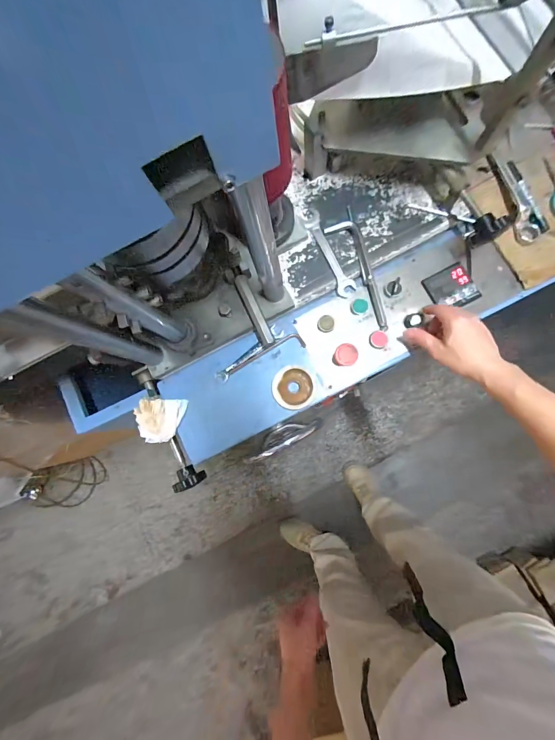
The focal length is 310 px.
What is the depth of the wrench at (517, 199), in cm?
52.4
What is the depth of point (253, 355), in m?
0.537
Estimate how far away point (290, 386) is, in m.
0.521
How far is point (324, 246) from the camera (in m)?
0.544
